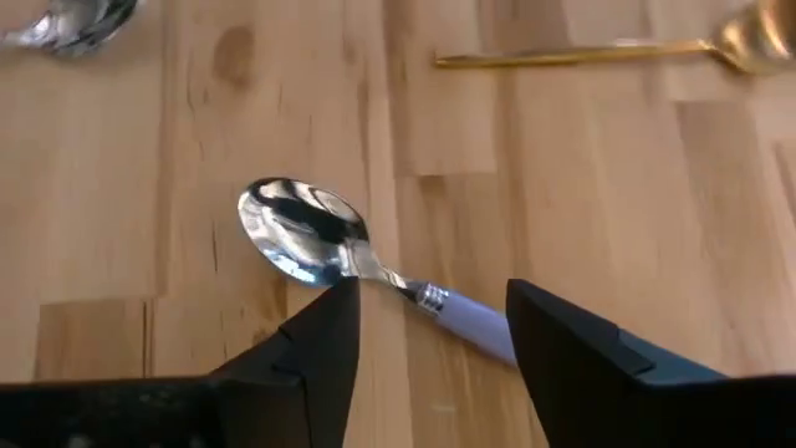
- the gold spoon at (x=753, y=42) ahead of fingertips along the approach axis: 4.4 inches
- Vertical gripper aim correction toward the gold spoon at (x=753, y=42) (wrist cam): up
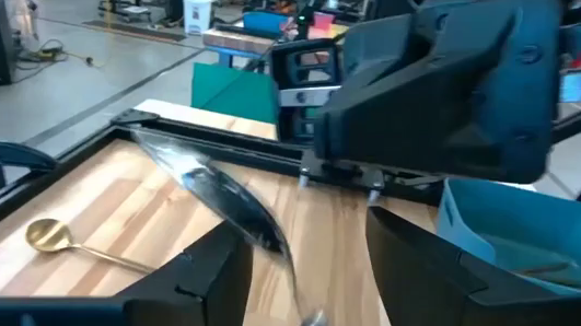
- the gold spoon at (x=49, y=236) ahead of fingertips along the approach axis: 8.4 inches
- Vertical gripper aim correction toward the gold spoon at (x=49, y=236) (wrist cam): down
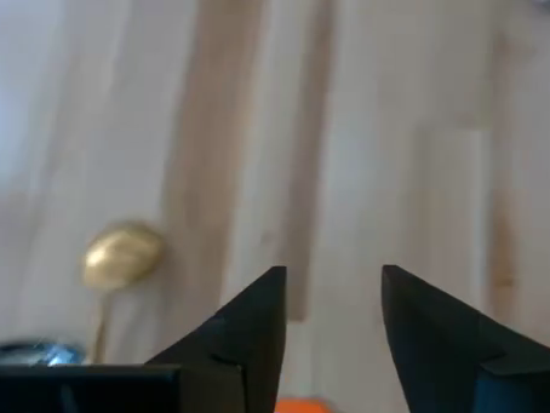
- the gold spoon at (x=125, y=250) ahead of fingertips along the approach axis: 3.7 inches
